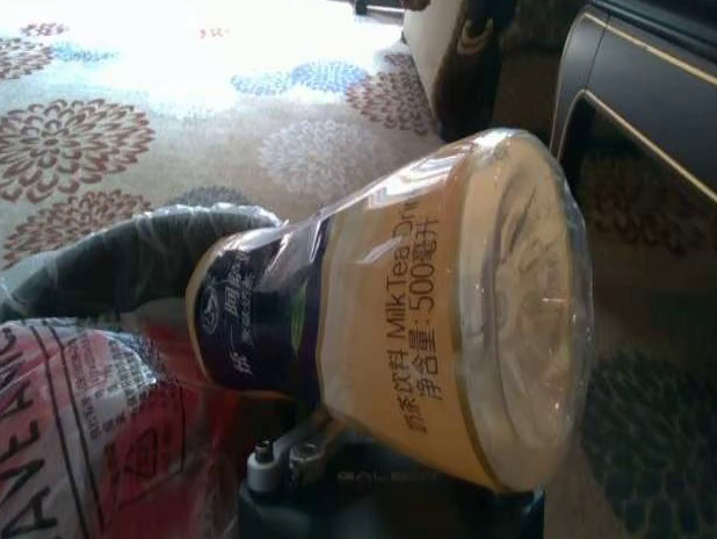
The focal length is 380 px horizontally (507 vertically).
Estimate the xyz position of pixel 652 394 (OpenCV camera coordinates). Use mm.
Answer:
(554, 177, 703)

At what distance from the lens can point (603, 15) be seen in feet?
2.407

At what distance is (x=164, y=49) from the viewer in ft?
6.032

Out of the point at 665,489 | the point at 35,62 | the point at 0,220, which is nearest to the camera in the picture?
the point at 665,489

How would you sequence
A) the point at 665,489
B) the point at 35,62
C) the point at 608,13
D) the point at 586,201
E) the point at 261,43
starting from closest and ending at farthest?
the point at 665,489
the point at 608,13
the point at 586,201
the point at 35,62
the point at 261,43

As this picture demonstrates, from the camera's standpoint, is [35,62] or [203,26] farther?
[203,26]

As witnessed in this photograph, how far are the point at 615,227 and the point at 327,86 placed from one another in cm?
115.2

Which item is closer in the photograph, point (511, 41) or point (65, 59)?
point (511, 41)

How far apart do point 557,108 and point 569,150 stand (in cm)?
7.6

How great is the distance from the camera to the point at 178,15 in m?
2.271

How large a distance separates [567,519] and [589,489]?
63 mm

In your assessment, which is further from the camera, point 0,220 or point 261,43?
point 261,43

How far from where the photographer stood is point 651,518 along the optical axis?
55.7 centimetres

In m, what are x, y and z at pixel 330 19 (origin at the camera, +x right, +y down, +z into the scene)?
(-0.183, -1.204, 2.437)

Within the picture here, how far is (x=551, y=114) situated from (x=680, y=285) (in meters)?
0.585

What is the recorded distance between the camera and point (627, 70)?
68.2cm

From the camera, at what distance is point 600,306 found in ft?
2.785

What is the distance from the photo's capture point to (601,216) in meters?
1.108

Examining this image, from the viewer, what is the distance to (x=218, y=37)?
2.016 metres

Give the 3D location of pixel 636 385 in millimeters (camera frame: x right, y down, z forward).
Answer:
(531, 166, 714)

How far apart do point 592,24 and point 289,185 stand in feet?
2.533

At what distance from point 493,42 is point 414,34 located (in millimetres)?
592

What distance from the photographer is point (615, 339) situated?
0.789 metres
